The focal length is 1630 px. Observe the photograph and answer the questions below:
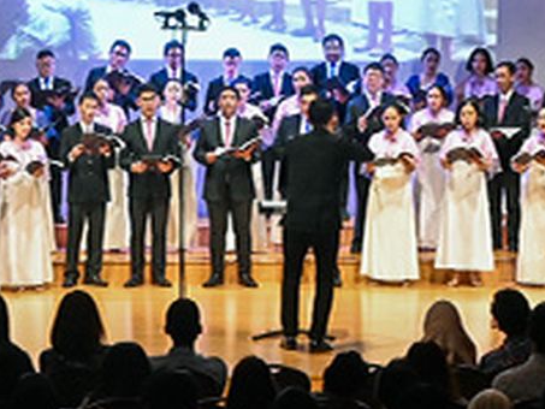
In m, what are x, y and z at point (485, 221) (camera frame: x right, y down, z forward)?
(1.87, 0.15, 14.42)

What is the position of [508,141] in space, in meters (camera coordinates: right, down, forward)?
(2.26, -0.60, 15.72)

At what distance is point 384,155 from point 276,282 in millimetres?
1513

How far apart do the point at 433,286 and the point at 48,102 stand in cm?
441

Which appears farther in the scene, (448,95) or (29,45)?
(29,45)

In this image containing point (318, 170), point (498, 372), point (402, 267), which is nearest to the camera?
point (498, 372)

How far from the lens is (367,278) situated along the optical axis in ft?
48.4

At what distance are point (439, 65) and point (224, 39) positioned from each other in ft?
8.37

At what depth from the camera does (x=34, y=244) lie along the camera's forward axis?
14.3 metres

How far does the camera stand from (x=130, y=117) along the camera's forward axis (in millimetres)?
15739

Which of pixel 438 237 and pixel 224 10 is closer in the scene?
pixel 438 237

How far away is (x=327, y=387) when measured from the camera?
7391 mm

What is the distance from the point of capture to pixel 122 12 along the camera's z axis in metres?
18.8

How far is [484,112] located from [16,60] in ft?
19.4

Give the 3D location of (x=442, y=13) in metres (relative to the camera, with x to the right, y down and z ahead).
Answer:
(1.98, -2.23, 19.16)

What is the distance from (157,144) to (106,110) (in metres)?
1.00

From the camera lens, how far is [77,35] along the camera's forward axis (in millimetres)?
18864

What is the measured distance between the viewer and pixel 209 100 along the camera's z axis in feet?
53.0

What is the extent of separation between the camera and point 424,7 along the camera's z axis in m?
19.1

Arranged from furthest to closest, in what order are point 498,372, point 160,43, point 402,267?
point 160,43
point 402,267
point 498,372

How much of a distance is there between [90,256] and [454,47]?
21.1 feet

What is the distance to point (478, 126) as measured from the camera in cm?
1457

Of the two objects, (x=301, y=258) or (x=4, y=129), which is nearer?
(x=301, y=258)
